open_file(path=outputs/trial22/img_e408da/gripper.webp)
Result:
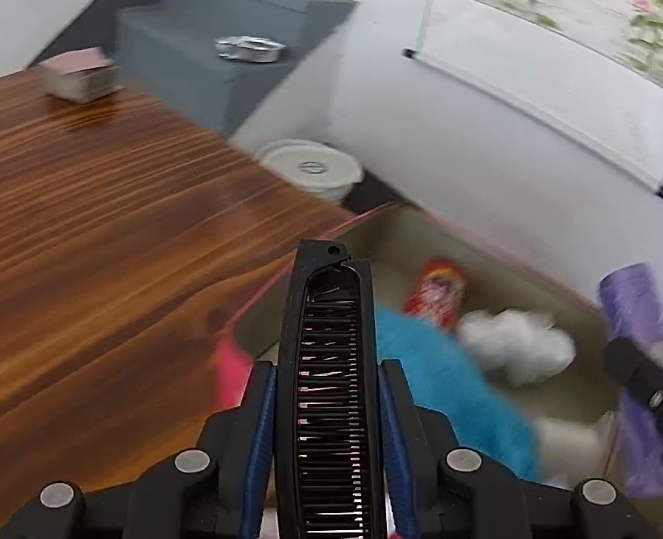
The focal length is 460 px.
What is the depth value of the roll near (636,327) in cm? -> The camera is 17.2 cm from the roll near (636,327).
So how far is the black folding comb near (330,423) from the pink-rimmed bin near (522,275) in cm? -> About 22.3 cm, straight-line.
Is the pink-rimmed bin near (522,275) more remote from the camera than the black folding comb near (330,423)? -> Yes
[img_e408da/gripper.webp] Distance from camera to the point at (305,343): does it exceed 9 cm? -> Yes
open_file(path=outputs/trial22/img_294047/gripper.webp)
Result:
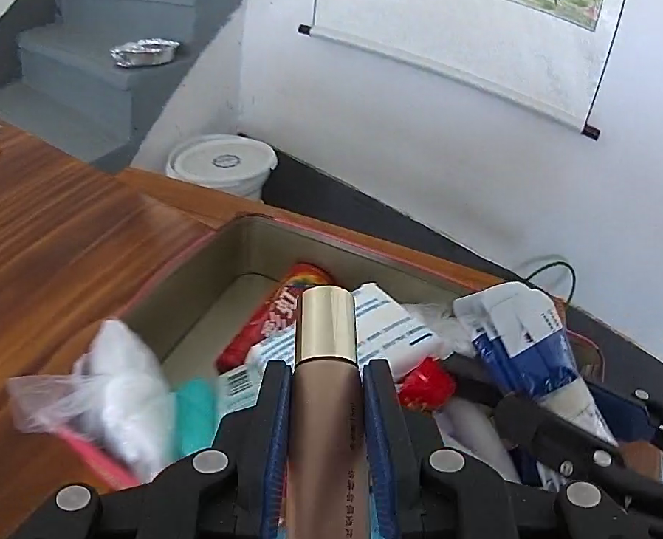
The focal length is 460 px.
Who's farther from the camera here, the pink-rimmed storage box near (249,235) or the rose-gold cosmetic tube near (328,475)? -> The pink-rimmed storage box is deeper.
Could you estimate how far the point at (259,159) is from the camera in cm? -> 126.6 cm or so.
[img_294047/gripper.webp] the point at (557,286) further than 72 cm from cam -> Yes
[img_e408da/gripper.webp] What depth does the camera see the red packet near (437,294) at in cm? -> The depth is 28.6 cm.
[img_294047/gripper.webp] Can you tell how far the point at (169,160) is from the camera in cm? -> Depth: 123.8 cm.
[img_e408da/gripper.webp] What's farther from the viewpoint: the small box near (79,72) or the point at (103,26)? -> The point at (103,26) is further.
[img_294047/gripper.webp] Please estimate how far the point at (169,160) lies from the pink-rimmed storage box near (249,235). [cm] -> Around 107.7 cm, point to point.
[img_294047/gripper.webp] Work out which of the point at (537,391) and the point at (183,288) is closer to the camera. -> It's the point at (537,391).
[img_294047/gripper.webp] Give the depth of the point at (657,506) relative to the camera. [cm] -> 9.5 cm.
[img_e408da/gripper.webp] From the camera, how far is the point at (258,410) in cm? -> Looks like 9.7 cm.
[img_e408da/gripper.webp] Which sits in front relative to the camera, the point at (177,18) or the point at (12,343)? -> That's the point at (12,343).
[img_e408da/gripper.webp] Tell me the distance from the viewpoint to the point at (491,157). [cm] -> 113.4 cm.
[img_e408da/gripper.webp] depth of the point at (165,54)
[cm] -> 135.4 cm or so.
